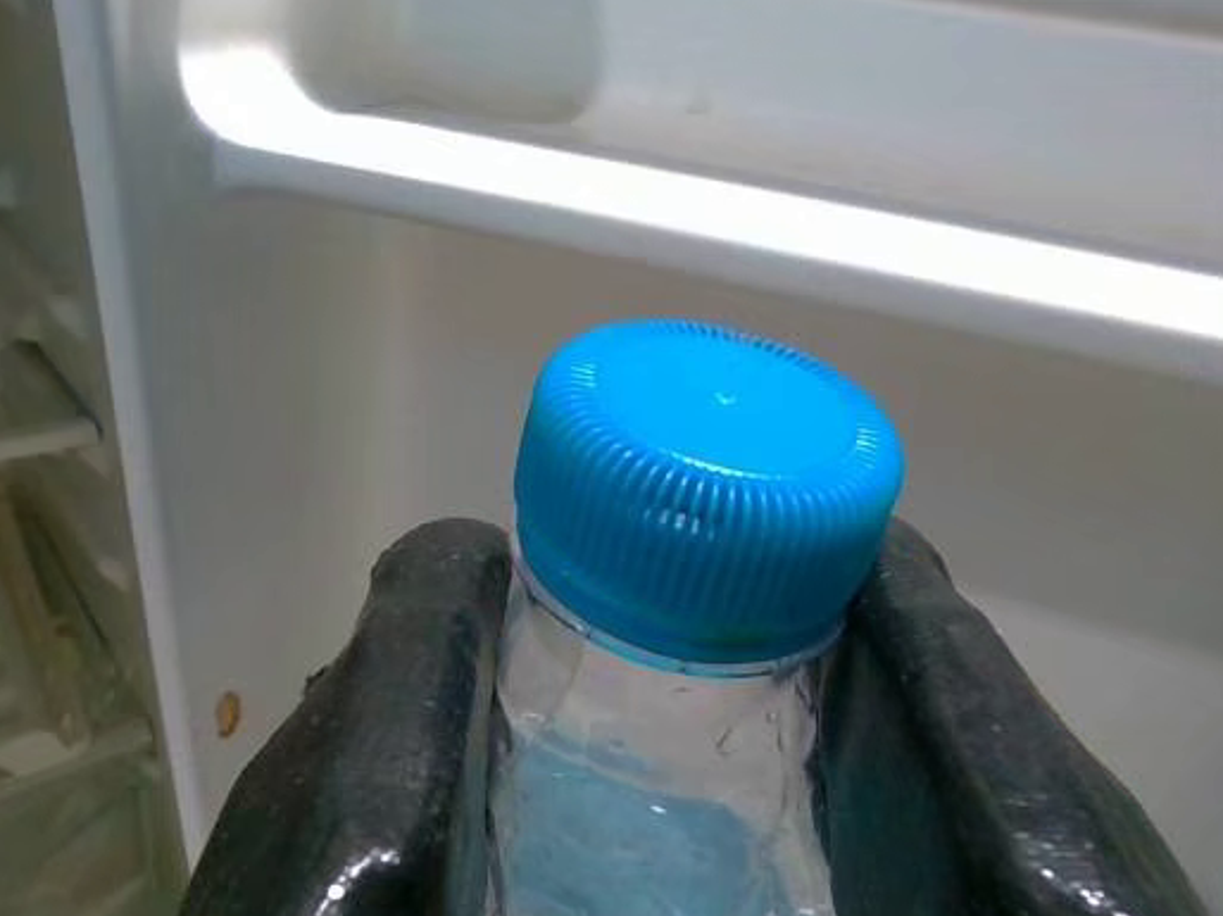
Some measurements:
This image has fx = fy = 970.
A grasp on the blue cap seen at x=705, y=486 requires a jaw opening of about 3.0 cm.
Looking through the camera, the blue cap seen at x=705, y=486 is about 6.9 cm away.
